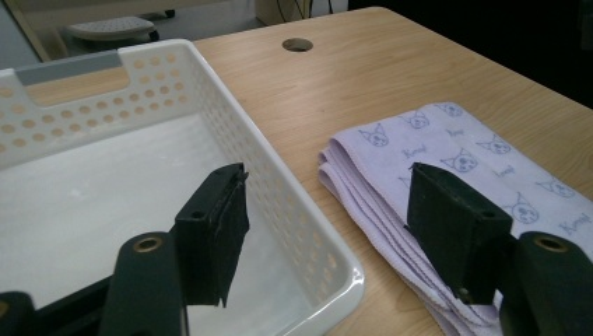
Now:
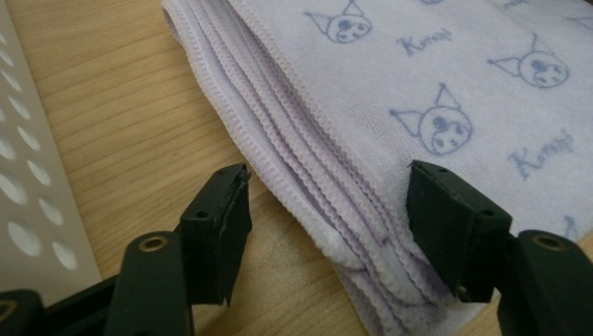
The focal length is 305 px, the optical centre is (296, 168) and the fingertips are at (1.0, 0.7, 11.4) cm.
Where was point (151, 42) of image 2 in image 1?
[307, 184]
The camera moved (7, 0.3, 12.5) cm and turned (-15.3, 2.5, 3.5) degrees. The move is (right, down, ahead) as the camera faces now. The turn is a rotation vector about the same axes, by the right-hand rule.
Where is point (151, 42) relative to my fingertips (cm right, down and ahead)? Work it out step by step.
In image 1: (307, 184)
Lens distortion: small
Corrected for the turn = (307, 184) rotated by (15.3, -2.5, -3.5) degrees = (292, 101)
Disparity in x = 292 - 151 = 141 px
Pixels from centre = 292 - 296 = -4 px
Depth = (focal length * move right - pixels from centre * move ahead) / disparity = (305 * 7 - (-4) * 12.5) / 141 = (2135 - (-50)) / 141 = 2185 / 141 = 15.5 cm
Right of the camera = (x - centre x) * depth / focal length = (151 - 296) * 15.5 / 305 = -7.4 cm
Down from the camera = (y - centre y) * depth / focal length = (42 - 168) * 15.5 / 305 = -6.4 cm
Offset = (right, down, depth) - fingertips = (-7.4, -6.4, 15.5) - (1.0, 0.7, 11.4) = (-8.4, -7.1, 4.1) cm
Is that point where the fingertips would close? no
